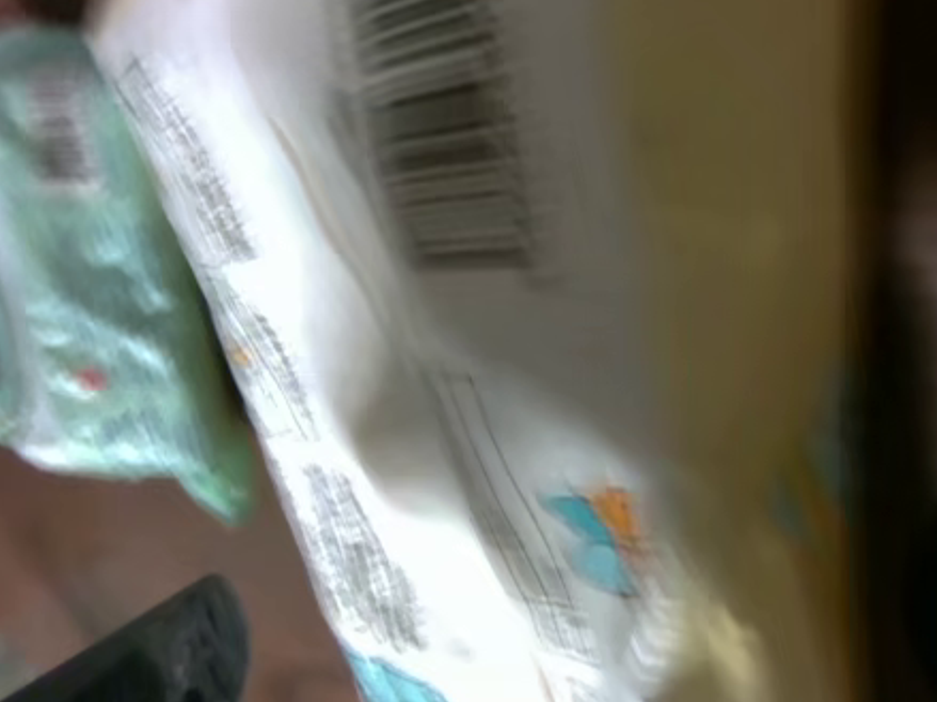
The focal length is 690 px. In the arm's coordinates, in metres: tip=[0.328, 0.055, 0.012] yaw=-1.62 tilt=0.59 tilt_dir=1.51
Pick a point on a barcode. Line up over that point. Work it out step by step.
Barcode: at (56, 88)
Going straight down, the gripper lands at: (664, 507)
Offset right in the picture ~ -0.137 m
Offset up in the picture ~ 0.064 m
Picture right, in the arm's axes = (cos(yaw), sin(yaw)) = (cos(-1.62), sin(-1.62)) = (-0.049, -0.999)
Picture up, in the arm's axes = (-sin(yaw), cos(yaw)) = (0.999, -0.049)
Move = offset right * picture right + offset up * picture up = -0.137 * (-0.049, -0.999) + 0.064 * (0.999, -0.049) = (0.071, 0.134) m
Goal = tip + move = (0.328, 0.055) + (0.071, 0.134) = (0.399, 0.189) m
Distance to move = sqrt(0.071**2 + 0.134**2) = 0.152 m
Lined up before the move (within 0.02 m)? 0.152 >= 0.02, so no
